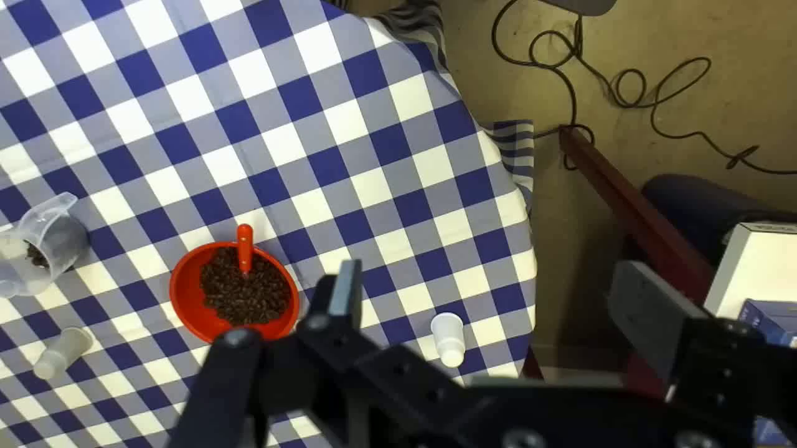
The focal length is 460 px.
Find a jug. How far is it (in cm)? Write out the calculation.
Location: (53, 236)
Edges: (21, 216), (56, 279)
Span in pixels = √((56 − 21)² + (279 − 216)²) = 72 px
Physical span ≈ 8.1 cm
Depth = focal length × physical span ÷ span in pixels = 460 × 8.1 ÷ 72 = 51.8 cm
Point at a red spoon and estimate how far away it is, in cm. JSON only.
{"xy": [244, 245], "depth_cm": 51.5}
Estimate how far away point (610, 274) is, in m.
1.405
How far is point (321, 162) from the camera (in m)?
0.559
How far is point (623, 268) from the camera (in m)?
0.153
